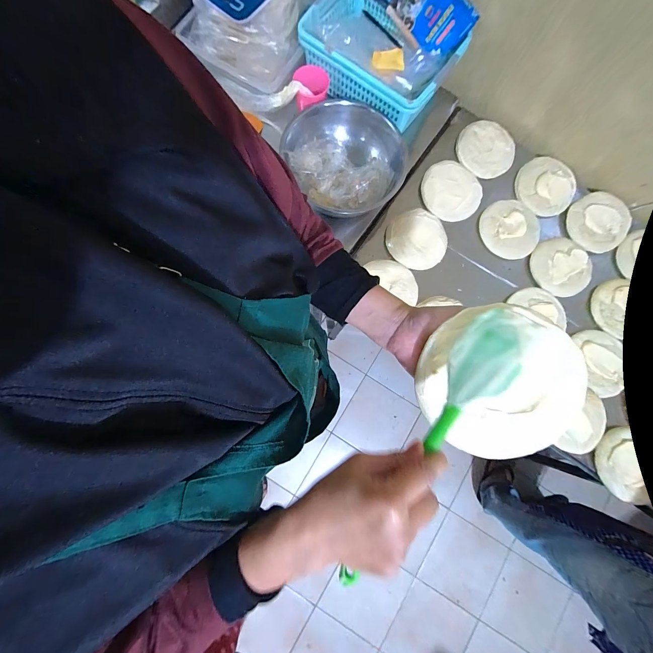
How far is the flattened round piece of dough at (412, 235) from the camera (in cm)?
69.3
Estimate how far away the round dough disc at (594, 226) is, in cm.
71.9
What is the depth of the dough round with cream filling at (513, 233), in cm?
71.0
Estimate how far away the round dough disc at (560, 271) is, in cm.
69.1
